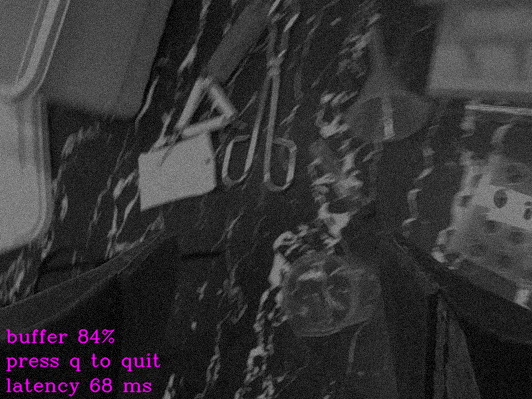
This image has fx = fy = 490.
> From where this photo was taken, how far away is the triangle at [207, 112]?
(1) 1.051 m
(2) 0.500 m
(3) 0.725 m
(2)
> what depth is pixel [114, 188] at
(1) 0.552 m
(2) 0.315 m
(1)
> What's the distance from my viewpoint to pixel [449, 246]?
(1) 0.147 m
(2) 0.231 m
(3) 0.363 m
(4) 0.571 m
(3)
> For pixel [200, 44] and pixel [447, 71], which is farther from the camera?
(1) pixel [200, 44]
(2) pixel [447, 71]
(1)
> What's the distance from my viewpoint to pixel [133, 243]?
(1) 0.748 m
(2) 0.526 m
(2)
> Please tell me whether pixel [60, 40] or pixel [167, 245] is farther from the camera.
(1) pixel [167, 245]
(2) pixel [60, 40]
(2)
